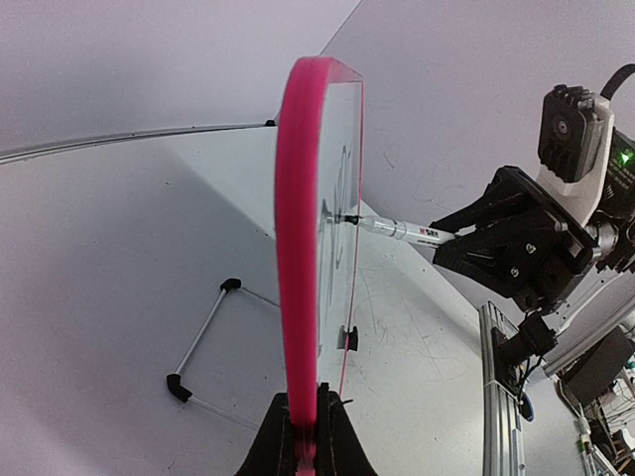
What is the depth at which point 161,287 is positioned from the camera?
31.0cm

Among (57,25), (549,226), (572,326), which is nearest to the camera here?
(549,226)

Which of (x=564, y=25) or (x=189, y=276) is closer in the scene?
(x=189, y=276)

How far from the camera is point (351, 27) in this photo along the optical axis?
712 millimetres

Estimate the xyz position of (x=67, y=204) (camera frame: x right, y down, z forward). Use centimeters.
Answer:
(-25.9, -2.9, 29.9)

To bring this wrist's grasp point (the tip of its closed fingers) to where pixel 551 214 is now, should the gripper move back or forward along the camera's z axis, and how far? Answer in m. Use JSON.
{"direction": "forward", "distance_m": 0.078}

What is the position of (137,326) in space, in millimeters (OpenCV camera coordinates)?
(-151, 84, 264)

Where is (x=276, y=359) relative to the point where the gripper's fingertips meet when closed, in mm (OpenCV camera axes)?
(-34, 80, 237)

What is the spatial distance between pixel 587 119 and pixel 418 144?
64.2 centimetres

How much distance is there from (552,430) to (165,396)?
82.5 cm

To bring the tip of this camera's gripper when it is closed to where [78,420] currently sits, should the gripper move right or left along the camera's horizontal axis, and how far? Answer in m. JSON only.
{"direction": "left", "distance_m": 0.165}

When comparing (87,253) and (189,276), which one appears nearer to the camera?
(87,253)

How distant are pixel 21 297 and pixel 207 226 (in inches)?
9.67

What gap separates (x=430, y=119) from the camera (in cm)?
71.6

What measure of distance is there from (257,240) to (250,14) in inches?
14.83

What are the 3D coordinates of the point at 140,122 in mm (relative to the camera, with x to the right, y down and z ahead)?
(-272, -176, 479)

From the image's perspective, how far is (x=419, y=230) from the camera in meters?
0.177

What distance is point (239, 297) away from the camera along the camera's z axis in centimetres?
36.5

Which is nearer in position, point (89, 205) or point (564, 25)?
point (89, 205)

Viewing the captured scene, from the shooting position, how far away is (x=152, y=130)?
1.682 feet

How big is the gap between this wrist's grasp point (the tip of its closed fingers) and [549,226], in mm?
170

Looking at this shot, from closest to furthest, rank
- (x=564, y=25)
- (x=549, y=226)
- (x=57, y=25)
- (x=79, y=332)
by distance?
(x=549, y=226) → (x=79, y=332) → (x=57, y=25) → (x=564, y=25)

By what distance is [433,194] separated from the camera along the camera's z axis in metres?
0.765

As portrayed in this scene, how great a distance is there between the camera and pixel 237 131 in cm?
68.7

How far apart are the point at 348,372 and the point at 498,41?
0.737m

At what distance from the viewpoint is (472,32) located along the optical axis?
2.000ft

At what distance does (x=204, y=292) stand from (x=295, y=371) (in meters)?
0.297
